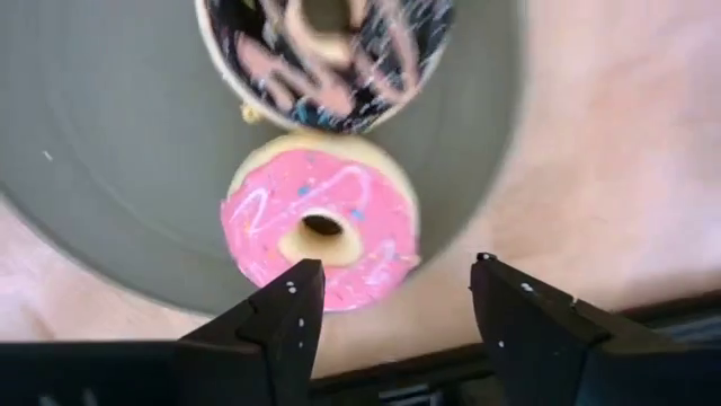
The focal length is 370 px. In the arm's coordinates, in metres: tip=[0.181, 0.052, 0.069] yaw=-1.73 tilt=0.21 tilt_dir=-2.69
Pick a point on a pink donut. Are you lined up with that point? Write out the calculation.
Pink donut: pixel (321, 229)
Going straight down, the gripper lands at: (381, 216)
Offset right in the picture ≈ -0.021 m
Offset up in the picture ≈ -0.012 m
Picture right, in the arm's axes = (cos(yaw), sin(yaw)) = (cos(-1.73), sin(-1.73)) = (-0.159, -0.987)
Picture up, in the arm's axes = (-sin(yaw), cos(yaw)) = (0.987, -0.159)
Move = offset right · picture right + offset up · picture up = -0.021 · (-0.159, -0.987) + (-0.012) · (0.987, -0.159) = (-0.009, 0.023) m
Goal = tip + move = (0.181, 0.052) + (-0.009, 0.023) = (0.172, 0.075) m
Length of the move = √((-0.009)² + 0.023²) = 0.025 m
Lined up (within 0.02 m)? 0.025 ≥ 0.02, so no
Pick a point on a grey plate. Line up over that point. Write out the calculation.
Grey plate: pixel (101, 169)
Going straight down, the gripper lands at: (381, 216)
Offset right in the picture ≈ -0.114 m
Offset up in the picture ≈ 0.006 m
Picture right, in the arm's axes = (cos(yaw), sin(yaw)) = (cos(-1.73), sin(-1.73)) = (-0.159, -0.987)
Picture up, in the arm's axes = (-sin(yaw), cos(yaw)) = (0.987, -0.159)
Move = offset right · picture right + offset up · picture up = -0.114 · (-0.159, -0.987) + 0.006 · (0.987, -0.159) = (0.024, 0.112) m
Goal = tip + move = (0.181, 0.052) + (0.024, 0.112) = (0.205, 0.164) m
Length of the move = √(0.024² + 0.112²) = 0.115 m
Lined up before moving (within 0.02 m)? 0.115 ≥ 0.02, so no
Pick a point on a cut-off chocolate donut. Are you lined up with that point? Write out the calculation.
Cut-off chocolate donut: pixel (327, 56)
Going straight down, the gripper lands at: (381, 216)
Offset right in the picture ≈ -0.017 m
Offset up in the picture ≈ 0.054 m
Picture right, in the arm's axes = (cos(yaw), sin(yaw)) = (cos(-1.73), sin(-1.73)) = (-0.159, -0.987)
Picture up, in the arm's axes = (-sin(yaw), cos(yaw)) = (0.987, -0.159)
Move = offset right · picture right + offset up · picture up = -0.017 · (-0.159, -0.987) + 0.054 · (0.987, -0.159) = (0.056, 0.008) m
Goal = tip + move = (0.181, 0.052) + (0.056, 0.008) = (0.237, 0.060) m
Length of the move = √(0.056² + 0.008²) = 0.057 m
Lined up (within 0.02 m)? 0.057 ≥ 0.02, so no
